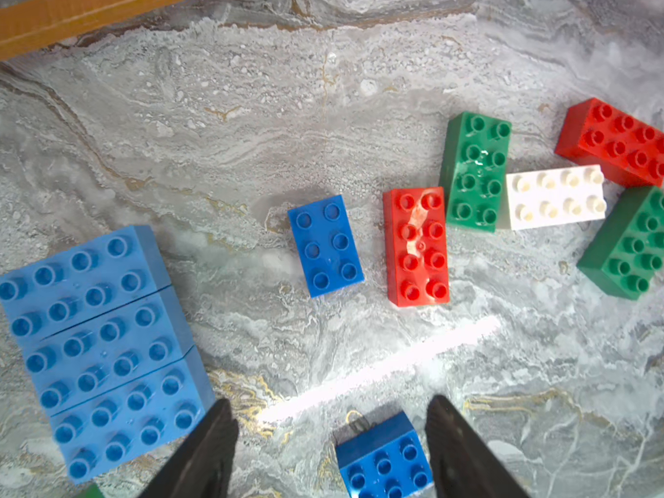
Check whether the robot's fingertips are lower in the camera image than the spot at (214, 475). No.
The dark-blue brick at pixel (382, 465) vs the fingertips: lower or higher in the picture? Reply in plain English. In the picture, the dark-blue brick at pixel (382, 465) appears lower than the fingertips.
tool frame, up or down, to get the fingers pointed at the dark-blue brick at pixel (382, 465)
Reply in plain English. In the end effector's frame, pointing straight at the dark-blue brick at pixel (382, 465) requires the gripper to move down.
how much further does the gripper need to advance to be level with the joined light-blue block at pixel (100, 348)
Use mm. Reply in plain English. Projected onto the approach axis, the distance from the fingertips to the joined light-blue block at pixel (100, 348) comes to 48 mm.
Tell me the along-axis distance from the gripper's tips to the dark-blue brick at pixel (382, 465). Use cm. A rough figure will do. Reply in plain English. To be level with the dark-blue brick at pixel (382, 465), the gripper must still advance 5 cm.
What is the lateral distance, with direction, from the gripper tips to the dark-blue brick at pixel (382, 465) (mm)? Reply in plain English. The sideways correction needed to align the end effector with the dark-blue brick at pixel (382, 465) is 28 mm right.
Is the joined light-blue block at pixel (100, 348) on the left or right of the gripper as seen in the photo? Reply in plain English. Compared with the jaws, the joined light-blue block at pixel (100, 348) is off to the left.
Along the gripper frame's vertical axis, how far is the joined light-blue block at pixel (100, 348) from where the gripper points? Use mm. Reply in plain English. The up/down offset of the joined light-blue block at pixel (100, 348) from the tool axis, in the end effector's frame, is 27 mm down.
